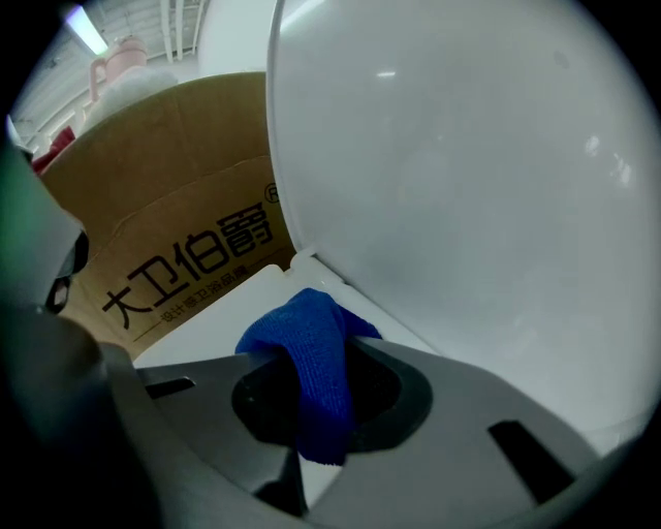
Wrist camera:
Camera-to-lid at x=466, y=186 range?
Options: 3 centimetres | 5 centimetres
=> 5 centimetres
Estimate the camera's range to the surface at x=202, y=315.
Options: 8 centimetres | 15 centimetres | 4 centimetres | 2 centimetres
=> 15 centimetres
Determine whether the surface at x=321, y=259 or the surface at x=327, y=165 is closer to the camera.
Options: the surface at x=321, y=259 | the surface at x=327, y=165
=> the surface at x=327, y=165
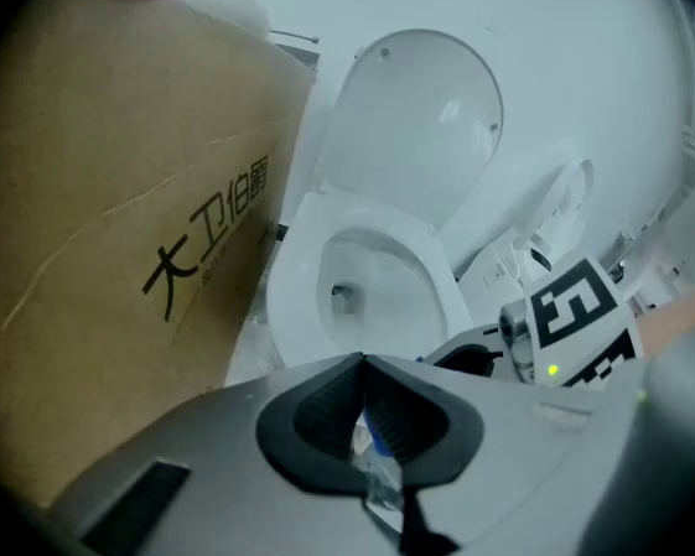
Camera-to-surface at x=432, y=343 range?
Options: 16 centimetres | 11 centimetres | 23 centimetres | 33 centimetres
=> 33 centimetres
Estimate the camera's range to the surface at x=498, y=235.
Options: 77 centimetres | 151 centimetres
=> 77 centimetres
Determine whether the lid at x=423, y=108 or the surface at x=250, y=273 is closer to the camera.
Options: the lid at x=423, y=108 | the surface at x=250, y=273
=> the lid at x=423, y=108
